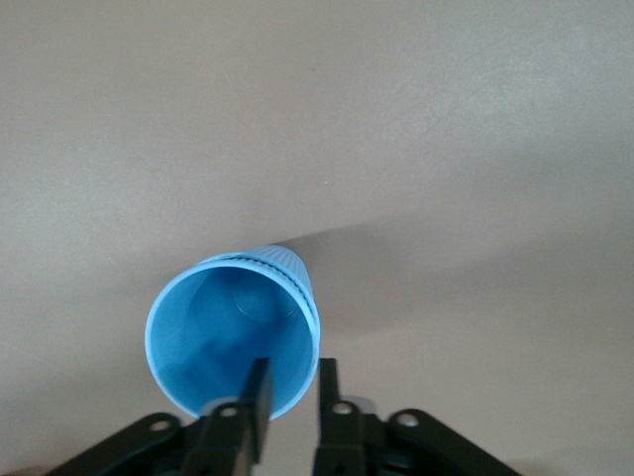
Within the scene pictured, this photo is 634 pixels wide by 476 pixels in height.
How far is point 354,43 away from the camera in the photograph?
0.886 ft

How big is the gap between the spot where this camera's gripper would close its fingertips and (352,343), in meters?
0.152

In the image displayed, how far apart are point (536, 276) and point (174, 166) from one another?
0.289 meters

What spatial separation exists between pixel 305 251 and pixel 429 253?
0.311 feet

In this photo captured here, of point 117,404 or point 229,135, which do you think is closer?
point 229,135

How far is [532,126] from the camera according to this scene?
0.894 feet

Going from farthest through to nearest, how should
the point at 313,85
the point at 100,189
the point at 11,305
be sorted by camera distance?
the point at 11,305
the point at 100,189
the point at 313,85

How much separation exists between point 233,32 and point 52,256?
230mm

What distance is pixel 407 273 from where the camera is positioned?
296 mm

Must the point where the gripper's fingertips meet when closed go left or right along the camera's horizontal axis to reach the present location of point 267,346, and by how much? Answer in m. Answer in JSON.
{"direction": "left", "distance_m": 0.023}

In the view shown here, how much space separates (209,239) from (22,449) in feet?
0.880

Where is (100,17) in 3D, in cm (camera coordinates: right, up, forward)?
(-16.0, 16.2, 27.7)

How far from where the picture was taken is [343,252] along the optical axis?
0.297 m

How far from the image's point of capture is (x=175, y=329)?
191 mm

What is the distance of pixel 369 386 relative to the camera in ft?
1.031

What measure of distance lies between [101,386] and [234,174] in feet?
0.720

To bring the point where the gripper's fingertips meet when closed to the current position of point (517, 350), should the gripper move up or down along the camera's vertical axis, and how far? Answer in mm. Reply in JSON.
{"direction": "down", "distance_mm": 28}

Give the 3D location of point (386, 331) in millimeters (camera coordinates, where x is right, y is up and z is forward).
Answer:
(54, -73, 305)

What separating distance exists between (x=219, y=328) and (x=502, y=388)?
0.231 m

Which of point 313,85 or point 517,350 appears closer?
point 313,85

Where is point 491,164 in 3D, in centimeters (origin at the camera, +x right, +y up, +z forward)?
(12.6, 5.5, 27.9)

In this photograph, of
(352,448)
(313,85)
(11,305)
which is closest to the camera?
(352,448)

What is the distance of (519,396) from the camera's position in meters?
0.308

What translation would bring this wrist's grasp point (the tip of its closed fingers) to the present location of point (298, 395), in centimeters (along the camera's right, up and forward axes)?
(0.2, -0.5, -0.4)

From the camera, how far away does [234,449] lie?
0.093 metres

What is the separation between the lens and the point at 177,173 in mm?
294

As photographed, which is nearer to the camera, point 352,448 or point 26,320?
point 352,448
